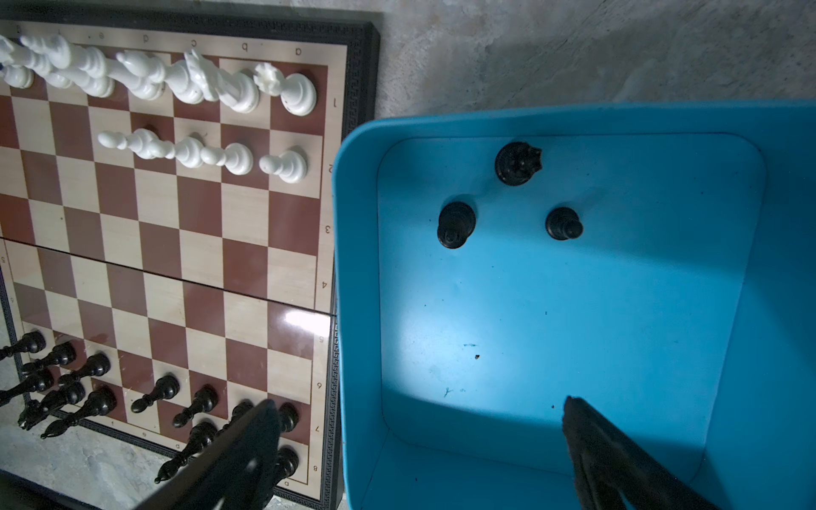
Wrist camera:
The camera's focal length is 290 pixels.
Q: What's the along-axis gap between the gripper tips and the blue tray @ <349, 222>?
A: about 5.4 centimeters
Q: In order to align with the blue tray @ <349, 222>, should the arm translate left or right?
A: left
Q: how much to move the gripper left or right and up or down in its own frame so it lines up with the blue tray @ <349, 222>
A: left by 2.8 centimeters and up by 4.2 centimeters
